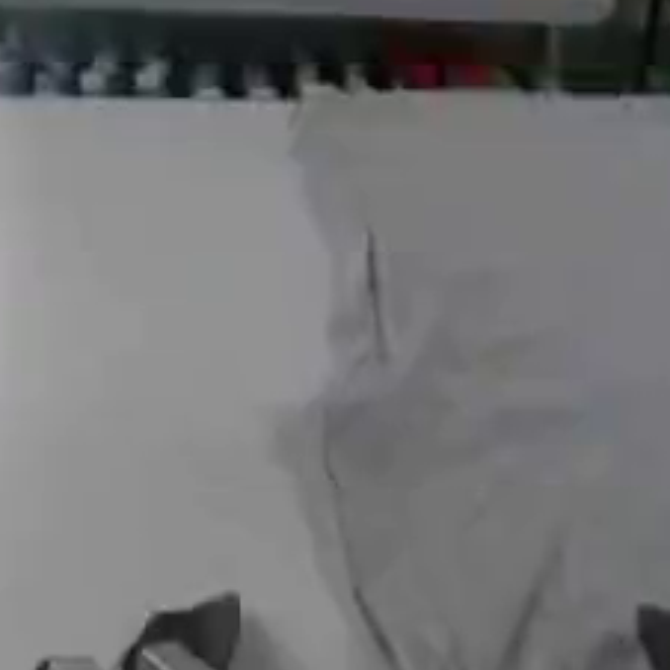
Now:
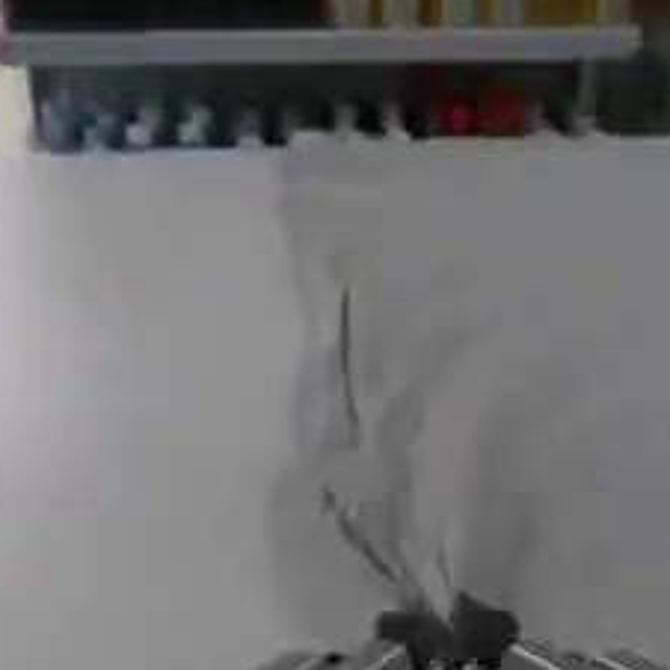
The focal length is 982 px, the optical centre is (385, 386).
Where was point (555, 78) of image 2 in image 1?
[524, 42]
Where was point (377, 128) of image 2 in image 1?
[344, 85]
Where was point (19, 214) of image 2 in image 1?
out of view
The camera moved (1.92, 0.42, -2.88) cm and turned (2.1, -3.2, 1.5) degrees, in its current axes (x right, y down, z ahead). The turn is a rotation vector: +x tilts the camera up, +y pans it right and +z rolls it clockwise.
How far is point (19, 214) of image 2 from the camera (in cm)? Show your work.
Same point in image 1: out of view, so can't triangulate
Depth by eye ≈ 51.6 cm
